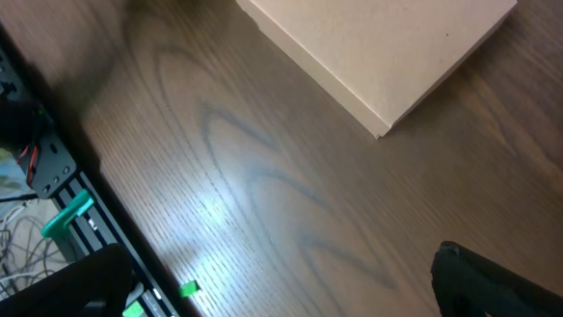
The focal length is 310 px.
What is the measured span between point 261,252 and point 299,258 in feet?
0.143

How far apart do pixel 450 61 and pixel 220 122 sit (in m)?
0.251

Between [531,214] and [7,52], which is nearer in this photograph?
[531,214]

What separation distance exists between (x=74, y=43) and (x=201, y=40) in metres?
0.193

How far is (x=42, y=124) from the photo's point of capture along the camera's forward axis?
0.399 meters

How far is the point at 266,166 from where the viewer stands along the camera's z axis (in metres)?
0.365

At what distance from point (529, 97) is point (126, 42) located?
1.575 ft

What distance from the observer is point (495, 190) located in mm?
319

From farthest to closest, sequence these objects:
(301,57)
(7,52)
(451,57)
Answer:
(7,52) > (301,57) > (451,57)

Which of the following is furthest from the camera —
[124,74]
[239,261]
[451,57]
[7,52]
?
[7,52]

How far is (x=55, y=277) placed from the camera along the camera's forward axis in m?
0.070

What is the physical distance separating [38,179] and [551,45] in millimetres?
609

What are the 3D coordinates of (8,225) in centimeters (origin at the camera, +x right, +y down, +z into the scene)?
(-37.2, 9.2, 41.9)

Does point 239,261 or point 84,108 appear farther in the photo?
point 84,108

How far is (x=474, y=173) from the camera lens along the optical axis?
0.323m

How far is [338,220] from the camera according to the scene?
0.346 meters

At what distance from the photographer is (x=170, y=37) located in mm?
401

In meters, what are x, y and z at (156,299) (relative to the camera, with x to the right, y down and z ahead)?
(-0.144, 0.162, 0.359)

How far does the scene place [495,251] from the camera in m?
0.315

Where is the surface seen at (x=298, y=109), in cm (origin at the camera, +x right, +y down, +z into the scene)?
(2.0, -5.7, 36.3)

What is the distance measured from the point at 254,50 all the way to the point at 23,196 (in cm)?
35.0

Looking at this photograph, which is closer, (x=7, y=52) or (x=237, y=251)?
(x=237, y=251)

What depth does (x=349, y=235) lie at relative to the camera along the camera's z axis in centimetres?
34.3
